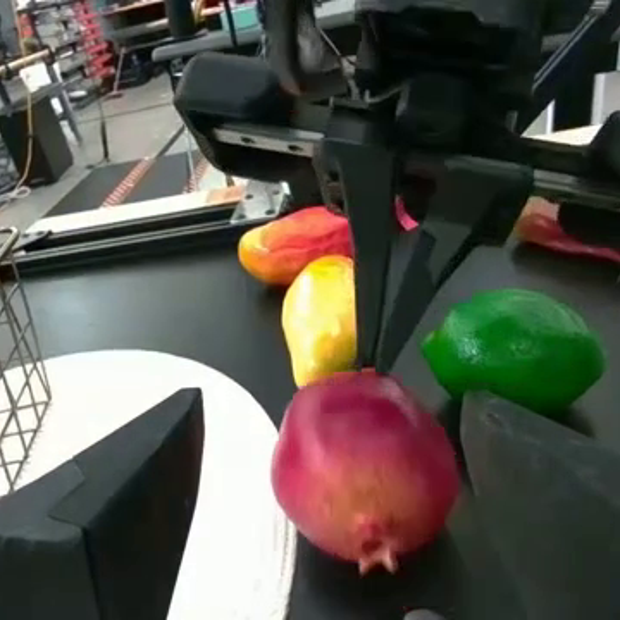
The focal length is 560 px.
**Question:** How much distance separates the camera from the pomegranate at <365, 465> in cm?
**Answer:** 19.8

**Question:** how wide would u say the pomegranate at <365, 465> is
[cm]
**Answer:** 7.4

